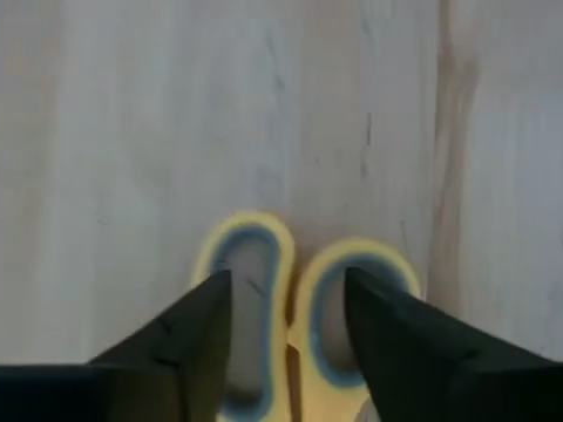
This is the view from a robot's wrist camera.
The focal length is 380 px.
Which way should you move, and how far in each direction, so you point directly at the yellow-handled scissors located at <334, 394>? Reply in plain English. 0.6 in to the right and 1.4 in down to line up with the yellow-handled scissors located at <334, 394>.
